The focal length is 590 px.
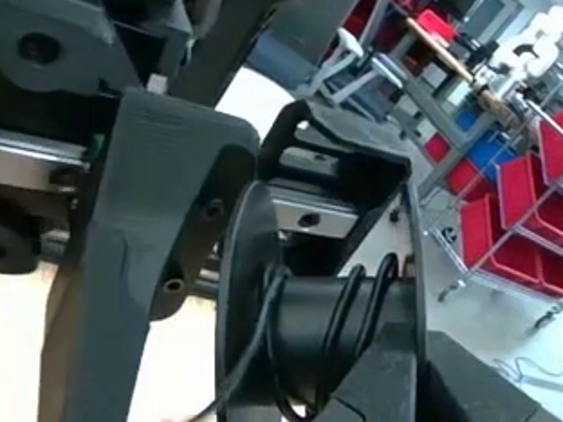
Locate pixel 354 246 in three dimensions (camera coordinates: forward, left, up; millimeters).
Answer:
(161, -21, -10)

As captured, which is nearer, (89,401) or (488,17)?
(89,401)

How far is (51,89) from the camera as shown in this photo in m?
0.120

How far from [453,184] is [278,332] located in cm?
355.5

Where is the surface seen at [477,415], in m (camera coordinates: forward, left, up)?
(0.067, -0.024, -0.025)

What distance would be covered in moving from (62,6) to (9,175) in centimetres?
3.4

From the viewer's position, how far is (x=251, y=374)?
122mm

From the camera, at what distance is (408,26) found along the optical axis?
12.828ft

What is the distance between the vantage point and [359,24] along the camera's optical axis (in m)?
3.560

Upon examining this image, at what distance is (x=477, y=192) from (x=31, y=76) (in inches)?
138.07

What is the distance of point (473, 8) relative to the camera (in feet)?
15.259

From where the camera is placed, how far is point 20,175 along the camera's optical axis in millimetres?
122

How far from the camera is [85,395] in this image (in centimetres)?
8.6

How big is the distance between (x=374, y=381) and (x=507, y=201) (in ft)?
10.776

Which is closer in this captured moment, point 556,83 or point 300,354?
point 300,354

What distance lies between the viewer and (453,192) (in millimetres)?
3499

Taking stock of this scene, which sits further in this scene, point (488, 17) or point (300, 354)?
point (488, 17)
